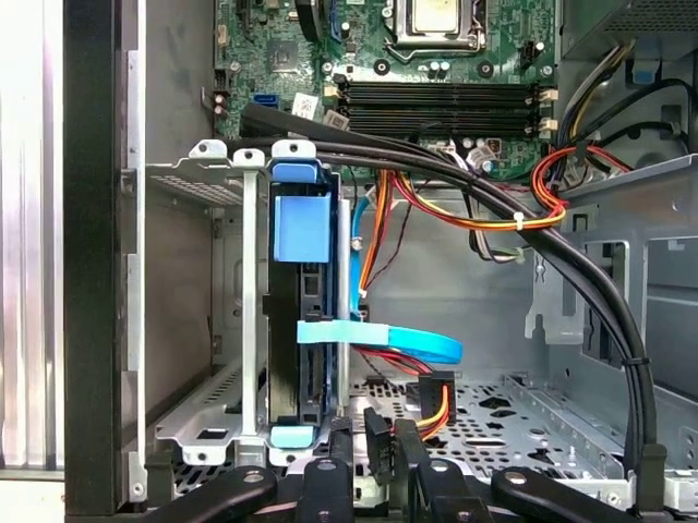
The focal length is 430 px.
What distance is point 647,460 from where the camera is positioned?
161 millimetres

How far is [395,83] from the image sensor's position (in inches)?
11.94

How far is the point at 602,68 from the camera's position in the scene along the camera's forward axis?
0.963 ft

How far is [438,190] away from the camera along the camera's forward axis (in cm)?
32.4

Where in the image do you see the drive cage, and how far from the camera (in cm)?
[249,328], 17.6 cm

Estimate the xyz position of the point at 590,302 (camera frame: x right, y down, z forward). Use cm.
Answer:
(11.8, 1.7, 20.9)

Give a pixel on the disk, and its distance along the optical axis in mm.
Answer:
(292,381), 177 mm

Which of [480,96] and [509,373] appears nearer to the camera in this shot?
[480,96]

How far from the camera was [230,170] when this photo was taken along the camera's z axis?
185 mm

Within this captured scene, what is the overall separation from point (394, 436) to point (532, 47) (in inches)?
11.22

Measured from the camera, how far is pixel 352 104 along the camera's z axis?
0.30 meters

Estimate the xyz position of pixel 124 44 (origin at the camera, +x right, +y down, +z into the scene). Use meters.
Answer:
(-0.083, -0.083, 0.158)

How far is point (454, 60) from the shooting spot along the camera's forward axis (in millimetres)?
309

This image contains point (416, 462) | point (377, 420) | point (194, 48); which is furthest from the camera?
point (194, 48)

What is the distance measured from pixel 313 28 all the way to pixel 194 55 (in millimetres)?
78

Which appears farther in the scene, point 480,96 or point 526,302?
point 526,302

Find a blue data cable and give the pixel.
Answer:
(414, 344)

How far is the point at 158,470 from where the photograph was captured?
0.534 feet

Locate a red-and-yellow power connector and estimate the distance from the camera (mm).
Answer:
(435,398), 187 mm

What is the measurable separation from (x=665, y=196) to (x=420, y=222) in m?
0.16

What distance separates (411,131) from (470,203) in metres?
0.07
